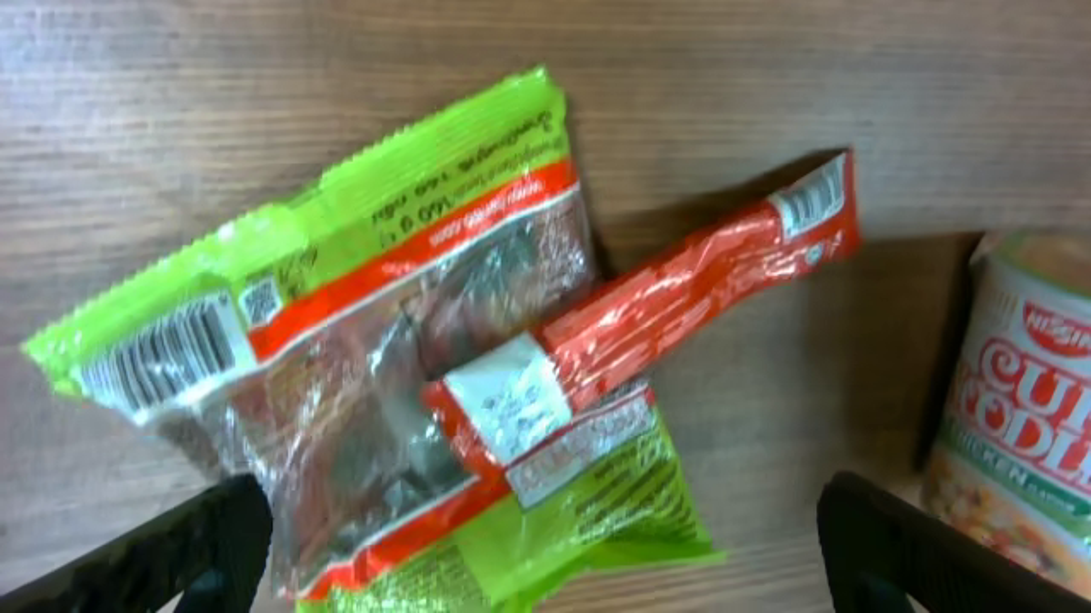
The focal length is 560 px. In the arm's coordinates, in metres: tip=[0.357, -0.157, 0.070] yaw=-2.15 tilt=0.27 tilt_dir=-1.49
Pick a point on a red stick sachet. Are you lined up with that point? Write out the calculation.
Red stick sachet: at (505, 399)
Where the gripper would land: (501, 381)
Offset right in the image ≈ 0.001 m
Offset up in the image ≈ -0.005 m
Image right, in the arm's axes = (cos(yaw), sin(yaw)) = (cos(-2.15), sin(-2.15)) = (-0.547, -0.837)
Image up, in the arm's axes = (-sin(yaw), cos(yaw)) = (0.837, -0.547)
Move = offset right × image right + offset up × image up = 0.001 × (-0.547, -0.837) + (-0.005) × (0.837, -0.547) = (-0.005, 0.002) m
Target = tip + move = (0.357, -0.157) + (-0.005, 0.002) = (0.352, -0.155) m
Distance to move = √((-0.005)² + 0.002²) = 0.005 m
Lined up (within 0.02 m)? 0.005 < 0.02, so yes
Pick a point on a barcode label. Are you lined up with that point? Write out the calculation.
Barcode label: at (808, 203)
Where the gripper would land: (501, 381)
Offset right in the image ≈ 0.092 m
Offset up in the image ≈ 0.044 m
Image right, in the arm's axes = (cos(yaw), sin(yaw)) = (cos(-2.15), sin(-2.15)) = (-0.547, -0.837)
Image up, in the arm's axes = (-sin(yaw), cos(yaw)) = (0.837, -0.547)
Move = offset right × image right + offset up × image up = 0.092 × (-0.547, -0.837) + 0.044 × (0.837, -0.547) = (-0.013, -0.101) m
Target = tip + move = (0.357, -0.157) + (-0.013, -0.101) = (0.344, -0.258) m
Distance to move = √((-0.013)² + (-0.101)²) = 0.102 m
Lined up (within 0.02 m)? 0.102 ≥ 0.02, so no
